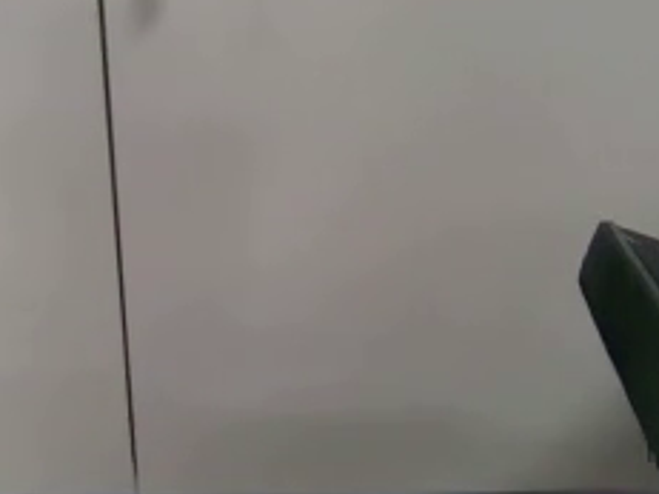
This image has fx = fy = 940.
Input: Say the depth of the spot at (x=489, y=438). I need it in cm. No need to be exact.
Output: 74 cm
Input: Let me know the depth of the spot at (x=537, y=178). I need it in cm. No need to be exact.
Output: 57 cm
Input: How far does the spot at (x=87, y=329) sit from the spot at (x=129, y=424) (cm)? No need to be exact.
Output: 10 cm
